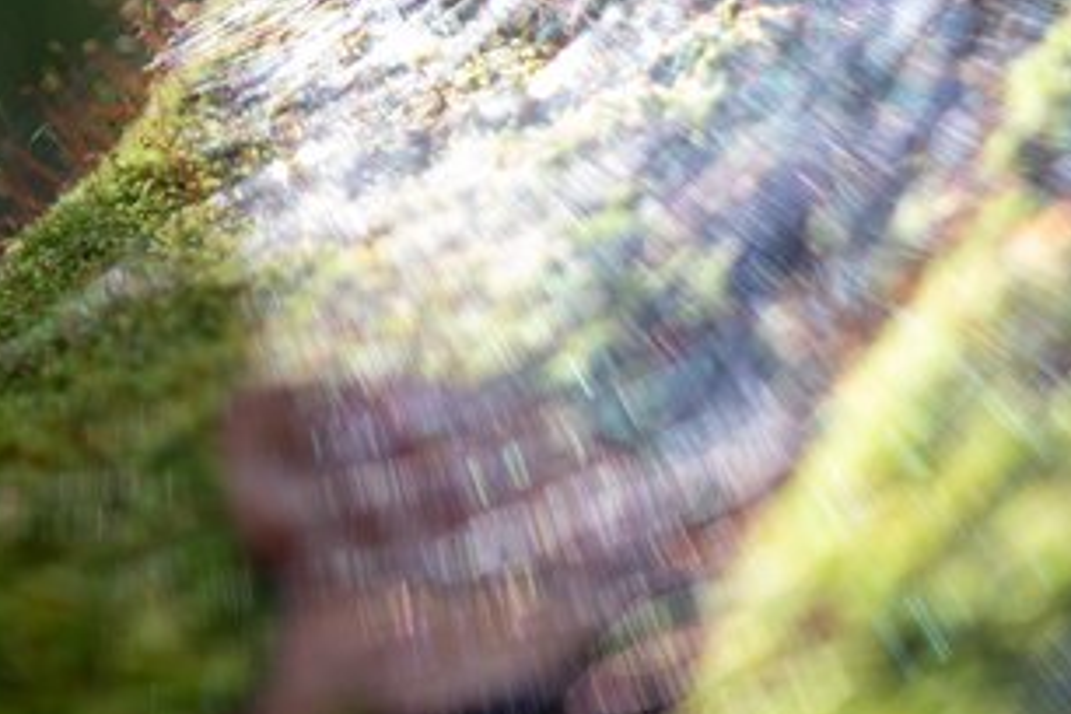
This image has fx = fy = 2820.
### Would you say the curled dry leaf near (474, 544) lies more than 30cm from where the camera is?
No.

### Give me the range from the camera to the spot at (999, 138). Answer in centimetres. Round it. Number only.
18

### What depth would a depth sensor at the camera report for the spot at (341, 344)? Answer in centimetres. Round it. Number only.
19

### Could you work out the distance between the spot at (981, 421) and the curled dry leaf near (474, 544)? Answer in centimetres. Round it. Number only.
3

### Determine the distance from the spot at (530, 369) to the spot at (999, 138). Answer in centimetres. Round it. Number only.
3

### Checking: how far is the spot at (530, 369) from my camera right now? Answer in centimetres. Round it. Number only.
18

